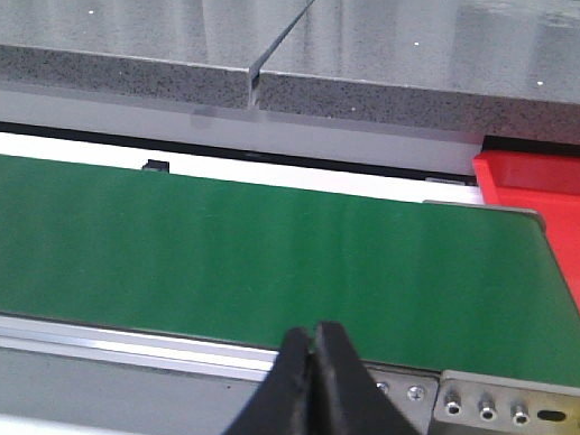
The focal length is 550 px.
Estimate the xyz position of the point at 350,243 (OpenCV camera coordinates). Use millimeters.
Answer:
(35, 15, 320)

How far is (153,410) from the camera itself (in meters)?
0.28

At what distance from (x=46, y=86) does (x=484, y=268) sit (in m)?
0.46

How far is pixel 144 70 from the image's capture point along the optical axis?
0.53m

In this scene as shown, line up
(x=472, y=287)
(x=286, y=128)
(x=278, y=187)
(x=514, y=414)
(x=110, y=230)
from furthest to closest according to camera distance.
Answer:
(x=286, y=128)
(x=278, y=187)
(x=110, y=230)
(x=472, y=287)
(x=514, y=414)

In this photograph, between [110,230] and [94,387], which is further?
[110,230]

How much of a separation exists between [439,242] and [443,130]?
0.690ft

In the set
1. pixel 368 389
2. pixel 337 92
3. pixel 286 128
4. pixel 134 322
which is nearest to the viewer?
pixel 368 389

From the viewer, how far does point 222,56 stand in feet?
1.78

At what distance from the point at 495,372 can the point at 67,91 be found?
19.05 inches

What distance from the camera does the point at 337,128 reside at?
540 mm

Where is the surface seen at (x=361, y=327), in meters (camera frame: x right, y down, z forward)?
(0.034, 0.052, 0.261)

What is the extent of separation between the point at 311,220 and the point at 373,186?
204 mm

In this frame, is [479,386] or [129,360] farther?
[129,360]

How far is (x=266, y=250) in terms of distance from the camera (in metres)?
0.31

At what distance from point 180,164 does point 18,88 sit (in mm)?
179

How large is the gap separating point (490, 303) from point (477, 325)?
0.02 meters

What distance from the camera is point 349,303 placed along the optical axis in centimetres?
27.6

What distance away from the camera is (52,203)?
1.128 ft

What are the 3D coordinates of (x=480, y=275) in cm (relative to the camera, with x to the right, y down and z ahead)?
(10.4, 3.2, 30.0)

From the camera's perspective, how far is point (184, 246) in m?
0.31

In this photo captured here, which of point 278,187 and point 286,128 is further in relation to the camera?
point 286,128

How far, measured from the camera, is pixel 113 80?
0.54 meters
